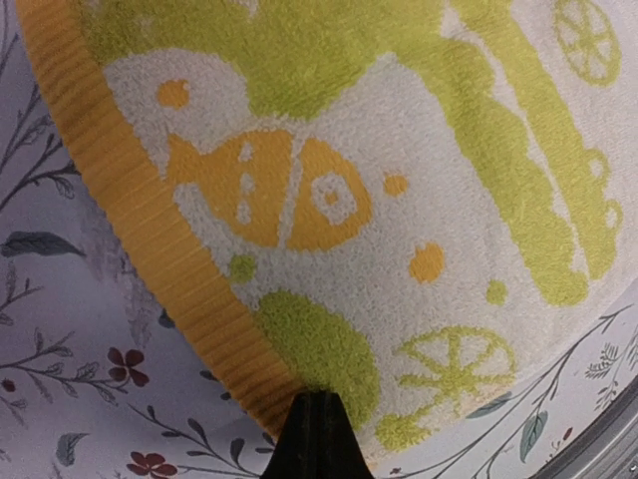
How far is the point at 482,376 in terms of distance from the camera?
0.324 feet

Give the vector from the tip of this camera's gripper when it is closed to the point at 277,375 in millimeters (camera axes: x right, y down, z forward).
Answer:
(-11, -12, -4)

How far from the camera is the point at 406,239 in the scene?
87 millimetres

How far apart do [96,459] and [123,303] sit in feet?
0.248

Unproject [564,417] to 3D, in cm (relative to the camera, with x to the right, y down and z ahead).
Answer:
(11.8, 8.7, 11.5)

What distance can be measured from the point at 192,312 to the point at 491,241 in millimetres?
86

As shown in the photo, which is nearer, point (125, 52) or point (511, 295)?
point (125, 52)

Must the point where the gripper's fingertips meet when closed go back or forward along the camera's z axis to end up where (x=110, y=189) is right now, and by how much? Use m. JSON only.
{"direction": "back", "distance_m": 0.018}

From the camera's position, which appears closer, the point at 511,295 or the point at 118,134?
the point at 118,134

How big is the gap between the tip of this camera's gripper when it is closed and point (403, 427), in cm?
3.2

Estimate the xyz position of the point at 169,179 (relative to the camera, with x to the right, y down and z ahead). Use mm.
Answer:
(-36, -14, 78)

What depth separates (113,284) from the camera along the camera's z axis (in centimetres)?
8.2

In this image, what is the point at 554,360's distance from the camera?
0.106 m

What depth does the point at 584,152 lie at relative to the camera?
0.091 m

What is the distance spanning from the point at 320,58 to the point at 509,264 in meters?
0.081

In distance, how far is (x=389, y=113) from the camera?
82mm

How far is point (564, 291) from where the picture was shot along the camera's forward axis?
0.320ft

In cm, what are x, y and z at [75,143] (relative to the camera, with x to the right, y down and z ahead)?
(-6.4, -2.4, 7.3)

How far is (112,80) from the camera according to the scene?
0.072 metres

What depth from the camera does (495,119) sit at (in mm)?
85

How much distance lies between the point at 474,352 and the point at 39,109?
0.495ft

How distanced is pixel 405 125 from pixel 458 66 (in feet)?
0.083

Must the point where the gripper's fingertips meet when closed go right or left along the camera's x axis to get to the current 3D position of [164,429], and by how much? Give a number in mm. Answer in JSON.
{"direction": "left", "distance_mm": 50}

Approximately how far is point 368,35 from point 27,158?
10.2 centimetres
